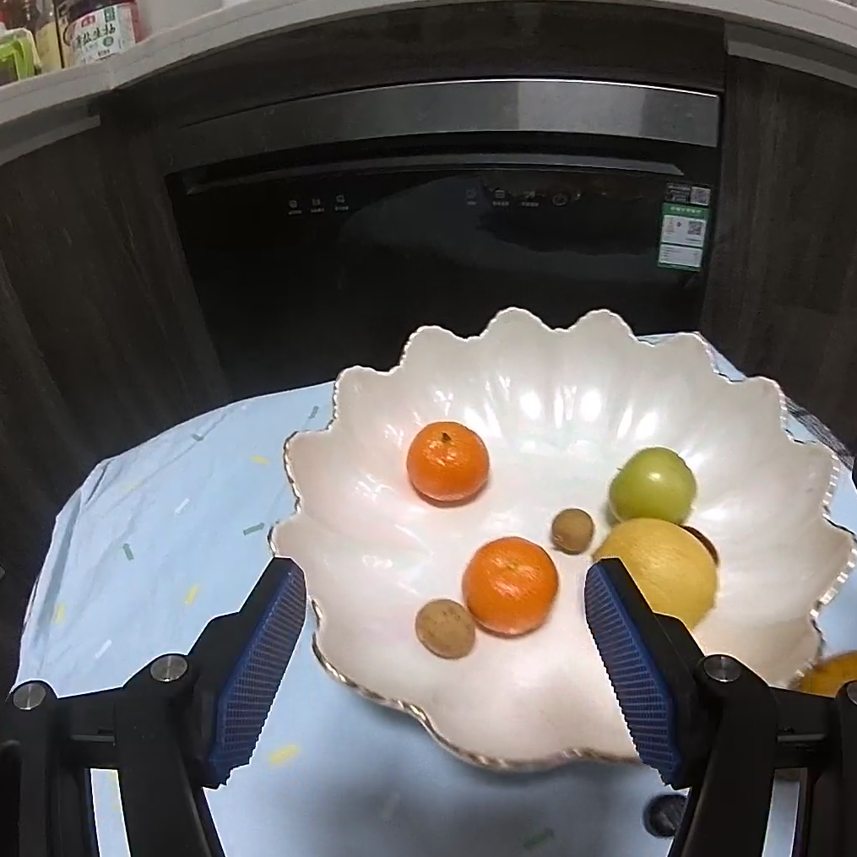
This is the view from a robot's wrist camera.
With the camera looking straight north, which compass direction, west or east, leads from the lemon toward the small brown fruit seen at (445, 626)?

west

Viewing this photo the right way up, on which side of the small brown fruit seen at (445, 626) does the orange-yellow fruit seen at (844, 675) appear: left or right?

right

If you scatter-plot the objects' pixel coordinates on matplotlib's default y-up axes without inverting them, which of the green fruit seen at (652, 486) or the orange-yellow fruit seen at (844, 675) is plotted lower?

the green fruit

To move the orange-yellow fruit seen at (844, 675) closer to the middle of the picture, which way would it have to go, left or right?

left

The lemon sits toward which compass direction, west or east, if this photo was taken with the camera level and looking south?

west

